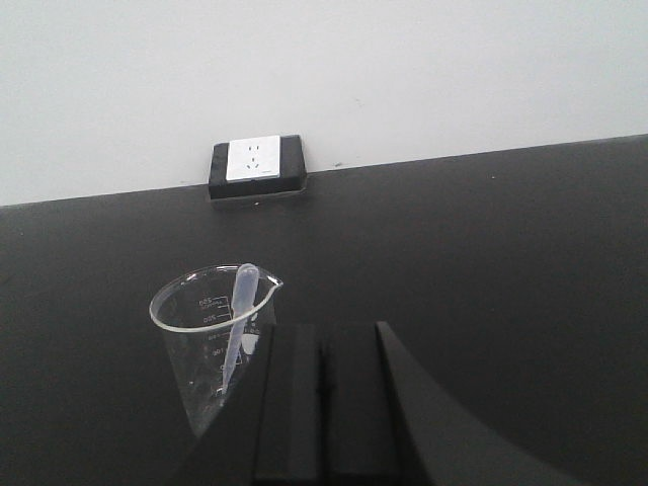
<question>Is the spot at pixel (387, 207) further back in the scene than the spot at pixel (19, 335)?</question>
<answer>Yes.</answer>
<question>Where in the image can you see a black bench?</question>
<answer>(486, 263)</answer>
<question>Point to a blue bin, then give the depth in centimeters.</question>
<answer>Not in frame.</answer>
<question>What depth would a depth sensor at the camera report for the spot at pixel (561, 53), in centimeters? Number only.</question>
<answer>73.8</answer>
